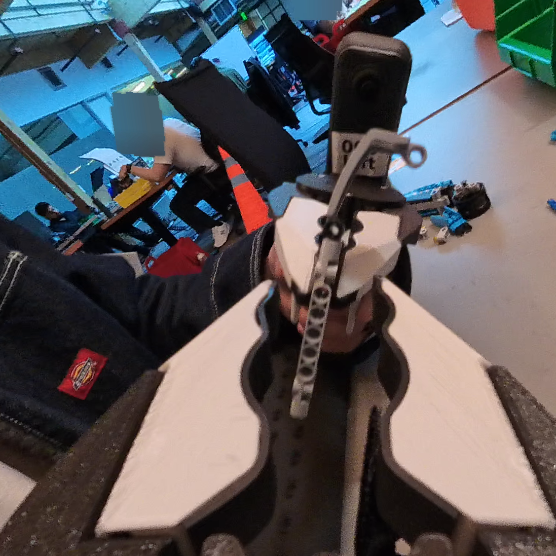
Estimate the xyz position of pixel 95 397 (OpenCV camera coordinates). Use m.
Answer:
(-0.147, 0.101, 0.349)

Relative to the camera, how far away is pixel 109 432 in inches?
3.14

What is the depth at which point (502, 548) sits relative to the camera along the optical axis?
0.167 ft

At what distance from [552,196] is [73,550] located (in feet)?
1.27

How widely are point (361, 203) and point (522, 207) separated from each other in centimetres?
18.4

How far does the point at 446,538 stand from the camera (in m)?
0.06

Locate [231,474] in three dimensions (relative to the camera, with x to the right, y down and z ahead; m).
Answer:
(-0.008, 0.034, 0.068)

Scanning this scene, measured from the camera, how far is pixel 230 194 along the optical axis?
12.119 feet

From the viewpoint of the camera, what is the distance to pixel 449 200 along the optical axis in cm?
40.4

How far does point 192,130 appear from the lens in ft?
11.37

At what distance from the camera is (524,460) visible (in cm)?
6.3

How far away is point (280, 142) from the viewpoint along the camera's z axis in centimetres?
145.6

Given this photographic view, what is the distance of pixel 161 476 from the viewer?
0.07 metres

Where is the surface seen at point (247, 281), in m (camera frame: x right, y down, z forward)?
(-0.024, 0.006, 0.375)
